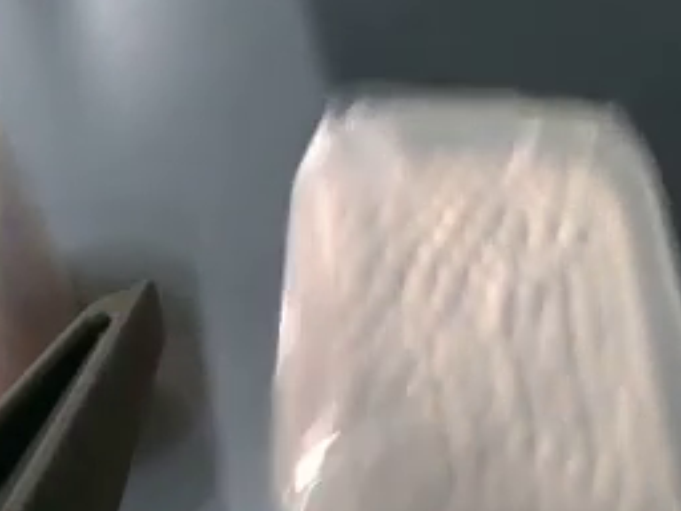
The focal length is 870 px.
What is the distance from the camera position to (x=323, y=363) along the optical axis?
14.1 centimetres

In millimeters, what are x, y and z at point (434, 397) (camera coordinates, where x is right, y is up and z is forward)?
(15, -22, 130)

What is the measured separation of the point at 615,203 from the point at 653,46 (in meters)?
0.180

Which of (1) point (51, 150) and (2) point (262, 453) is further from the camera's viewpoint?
(1) point (51, 150)

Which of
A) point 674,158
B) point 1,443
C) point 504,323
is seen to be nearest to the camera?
point 1,443

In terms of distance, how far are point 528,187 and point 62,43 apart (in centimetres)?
21.6

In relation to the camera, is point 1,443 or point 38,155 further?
point 38,155

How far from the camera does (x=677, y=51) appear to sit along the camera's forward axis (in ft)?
0.987

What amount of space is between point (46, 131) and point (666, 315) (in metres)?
0.215

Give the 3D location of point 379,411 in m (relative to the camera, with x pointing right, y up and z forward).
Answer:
(0.006, -0.024, 0.131)

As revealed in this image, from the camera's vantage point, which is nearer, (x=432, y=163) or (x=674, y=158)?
(x=432, y=163)

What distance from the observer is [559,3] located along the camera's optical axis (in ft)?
1.052

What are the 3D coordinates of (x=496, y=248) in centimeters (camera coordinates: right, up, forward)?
(2.6, 0.1, 14.3)

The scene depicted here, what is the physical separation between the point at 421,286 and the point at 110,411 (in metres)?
0.056

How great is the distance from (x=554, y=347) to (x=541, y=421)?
12 mm

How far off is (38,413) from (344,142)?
0.285 feet

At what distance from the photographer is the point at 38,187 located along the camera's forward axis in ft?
0.889

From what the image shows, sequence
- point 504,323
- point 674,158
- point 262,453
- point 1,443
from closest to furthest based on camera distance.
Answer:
point 1,443, point 504,323, point 262,453, point 674,158

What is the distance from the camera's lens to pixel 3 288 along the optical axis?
0.163 meters

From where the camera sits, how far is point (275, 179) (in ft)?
0.883

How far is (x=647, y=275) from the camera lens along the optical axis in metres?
0.138

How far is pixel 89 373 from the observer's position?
10.5cm

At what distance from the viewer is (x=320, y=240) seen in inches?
6.15
